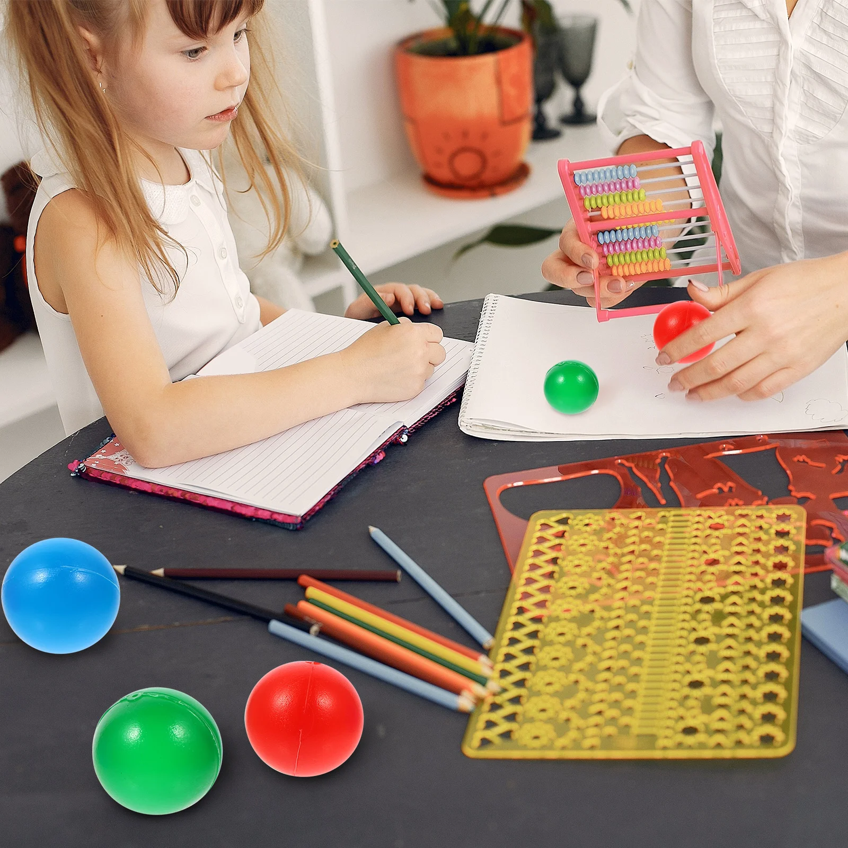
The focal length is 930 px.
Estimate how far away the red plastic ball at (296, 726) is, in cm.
58.3
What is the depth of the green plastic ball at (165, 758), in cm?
57.0
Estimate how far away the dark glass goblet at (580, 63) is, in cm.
231.4
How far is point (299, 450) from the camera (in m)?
0.897
